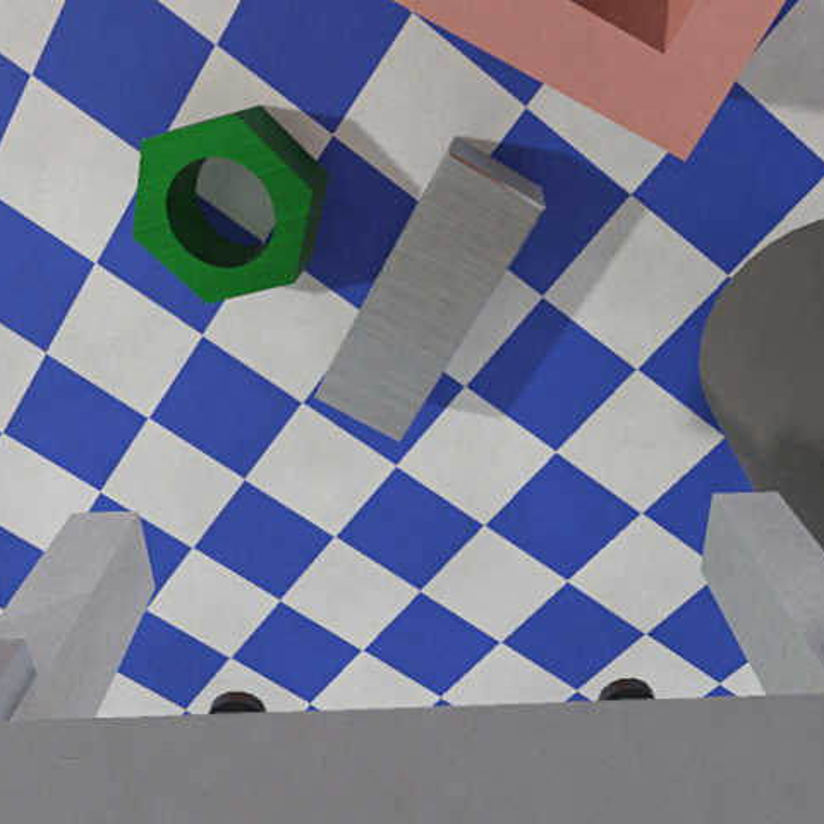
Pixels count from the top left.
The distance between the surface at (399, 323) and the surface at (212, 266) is 46 mm.
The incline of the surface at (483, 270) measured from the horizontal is 0°.
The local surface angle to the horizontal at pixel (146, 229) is 0°.
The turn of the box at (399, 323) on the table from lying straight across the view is 62°.
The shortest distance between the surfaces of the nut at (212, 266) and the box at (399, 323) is 17 mm.
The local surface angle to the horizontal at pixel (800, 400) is 90°.
